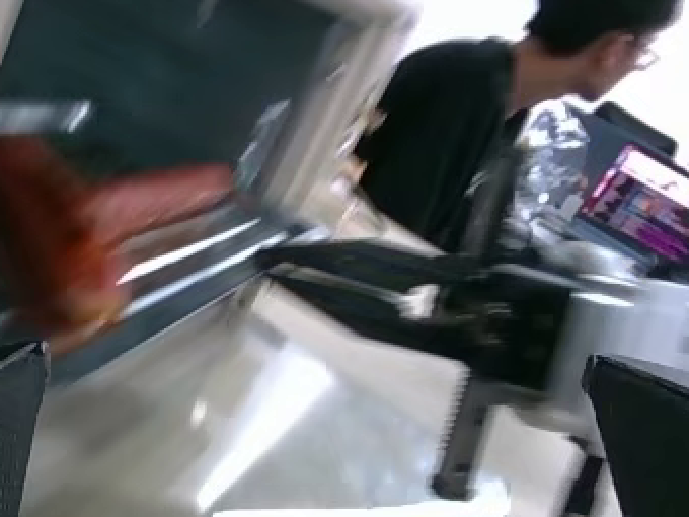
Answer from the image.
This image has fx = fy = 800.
extra depth of the spot at pixel (219,406) over the spot at pixel (517,276): 10.7 cm
the spot at pixel (655,461) observed depth: 9.0 cm
Euclidean the spot at pixel (112,215)–the spot at pixel (517,276): 13.5 cm
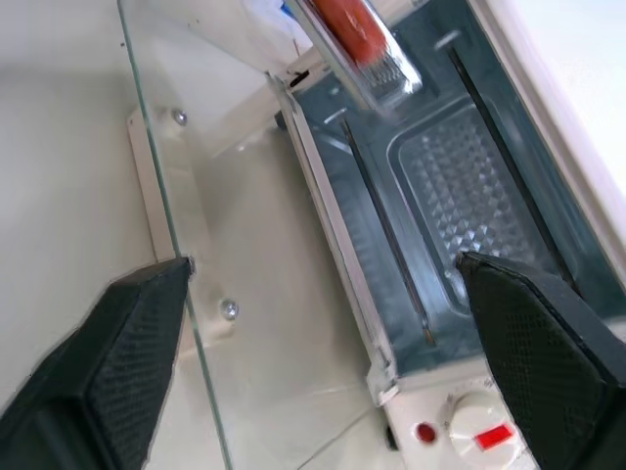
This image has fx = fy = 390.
extra depth of the spot at pixel (378,187) over the spot at pixel (146,442): 31.5 cm
the spot at pixel (505,372) observed depth: 8.0 cm
Euclidean the spot at pixel (335,228)–the spot at pixel (459,135): 15.2 cm
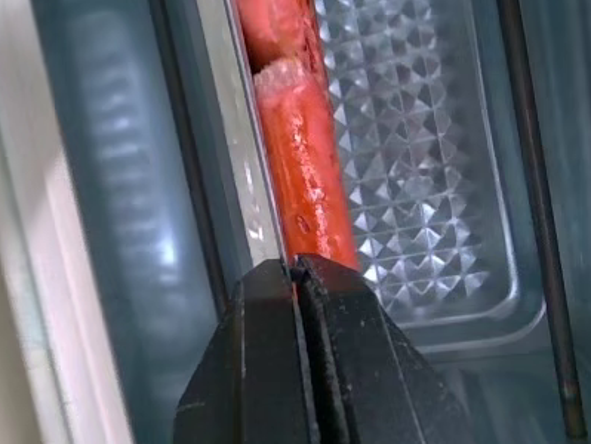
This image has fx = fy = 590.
extra depth of the spot at pixel (48,274) over the spot at pixel (400,400): 5.7 cm
the spot at pixel (58,284) observed depth: 12.4 cm
Euclidean the spot at pixel (184,443)–the spot at pixel (316,431): 1.4 cm
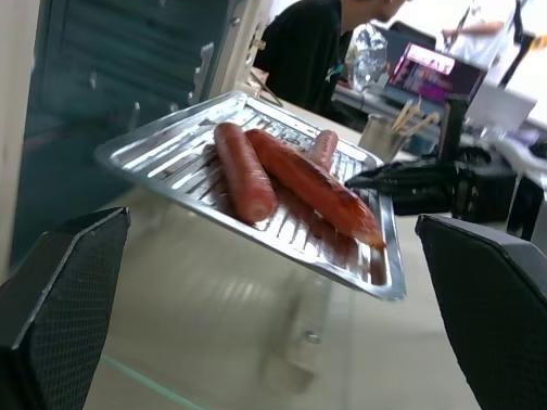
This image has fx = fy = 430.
extra depth of the spot at pixel (257,18) over the spot at pixel (75,354): 29.9 cm
the spot at pixel (163,63) observed depth: 39.9 cm
Euclidean the spot at pixel (163,63)–the spot at pixel (323,409): 32.3 cm
